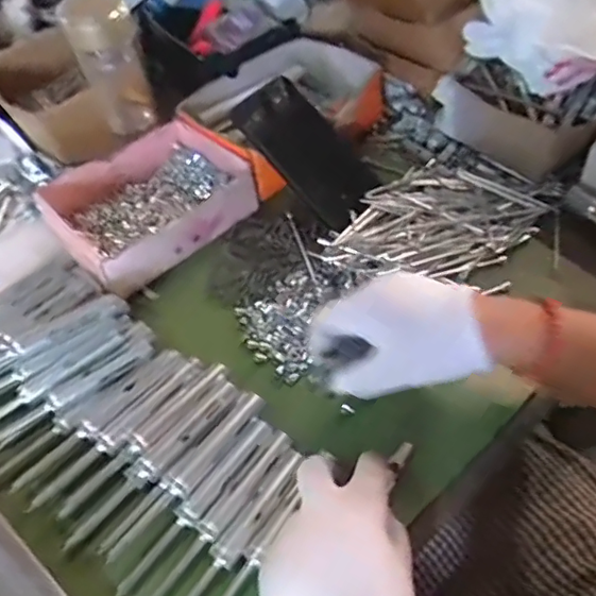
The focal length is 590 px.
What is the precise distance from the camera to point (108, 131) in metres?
0.635

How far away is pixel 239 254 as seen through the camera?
55.9cm

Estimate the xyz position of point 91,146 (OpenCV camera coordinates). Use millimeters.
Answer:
(-229, -168, 651)

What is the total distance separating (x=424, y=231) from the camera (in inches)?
21.22

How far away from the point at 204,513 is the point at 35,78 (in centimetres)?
60.7

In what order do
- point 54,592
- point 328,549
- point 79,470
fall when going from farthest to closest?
point 79,470 → point 54,592 → point 328,549

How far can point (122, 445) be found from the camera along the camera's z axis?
1.412ft

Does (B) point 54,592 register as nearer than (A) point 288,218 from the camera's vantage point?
Yes

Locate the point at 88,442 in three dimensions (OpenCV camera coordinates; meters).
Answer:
(-0.155, 0.107, 0.438)

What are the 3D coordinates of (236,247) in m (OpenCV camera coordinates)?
(-0.059, -0.049, 0.565)

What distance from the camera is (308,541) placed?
13.11 inches

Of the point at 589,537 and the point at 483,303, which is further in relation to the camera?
the point at 589,537

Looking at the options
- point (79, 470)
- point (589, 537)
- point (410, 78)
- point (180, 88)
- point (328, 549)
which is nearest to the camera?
point (328, 549)

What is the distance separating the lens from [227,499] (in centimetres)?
41.9

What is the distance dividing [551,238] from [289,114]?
10.56 inches

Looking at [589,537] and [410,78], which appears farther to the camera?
[410,78]

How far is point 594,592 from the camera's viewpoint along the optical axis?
48.4cm

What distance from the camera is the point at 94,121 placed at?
63.3 centimetres

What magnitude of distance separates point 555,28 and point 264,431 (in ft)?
1.596

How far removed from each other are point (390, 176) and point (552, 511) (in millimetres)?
349

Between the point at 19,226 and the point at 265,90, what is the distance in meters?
0.300

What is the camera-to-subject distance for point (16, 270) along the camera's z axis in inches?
23.40

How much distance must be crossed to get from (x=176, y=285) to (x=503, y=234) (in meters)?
0.304
